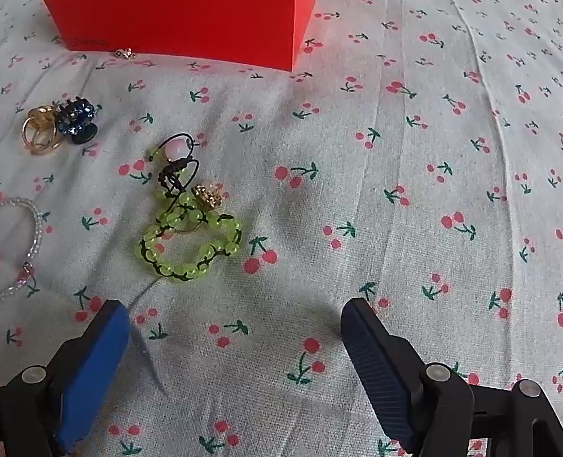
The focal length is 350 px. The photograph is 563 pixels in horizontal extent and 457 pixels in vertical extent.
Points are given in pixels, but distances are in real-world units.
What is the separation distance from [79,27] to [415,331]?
0.268 m

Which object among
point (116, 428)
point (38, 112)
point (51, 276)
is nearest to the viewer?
point (116, 428)

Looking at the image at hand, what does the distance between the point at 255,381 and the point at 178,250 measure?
0.061 m

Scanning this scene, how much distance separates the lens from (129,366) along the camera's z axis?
108 millimetres

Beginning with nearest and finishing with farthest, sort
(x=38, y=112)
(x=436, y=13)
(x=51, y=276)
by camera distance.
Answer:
(x=51, y=276) → (x=38, y=112) → (x=436, y=13)

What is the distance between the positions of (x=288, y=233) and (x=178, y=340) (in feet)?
0.199

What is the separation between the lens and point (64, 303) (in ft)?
0.400

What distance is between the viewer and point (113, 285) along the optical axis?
128mm

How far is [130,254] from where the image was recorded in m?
0.136

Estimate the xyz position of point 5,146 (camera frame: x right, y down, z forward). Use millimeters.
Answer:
(-168, -50, 160)

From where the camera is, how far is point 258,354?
115 mm

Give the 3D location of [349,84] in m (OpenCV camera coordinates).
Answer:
(0.040, -0.081, 0.183)

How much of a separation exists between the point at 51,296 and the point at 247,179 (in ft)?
0.335

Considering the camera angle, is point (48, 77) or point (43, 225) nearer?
point (43, 225)

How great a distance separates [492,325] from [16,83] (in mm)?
321

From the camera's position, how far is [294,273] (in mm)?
135

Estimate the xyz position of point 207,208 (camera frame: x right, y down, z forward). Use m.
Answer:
(-0.031, -0.008, 0.146)

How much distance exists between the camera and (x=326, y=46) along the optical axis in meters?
0.201

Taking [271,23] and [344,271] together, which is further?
[271,23]

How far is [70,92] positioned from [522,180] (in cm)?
27.7

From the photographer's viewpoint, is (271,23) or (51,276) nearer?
(51,276)

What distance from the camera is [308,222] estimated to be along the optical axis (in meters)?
0.144

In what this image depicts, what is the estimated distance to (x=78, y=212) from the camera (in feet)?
0.472
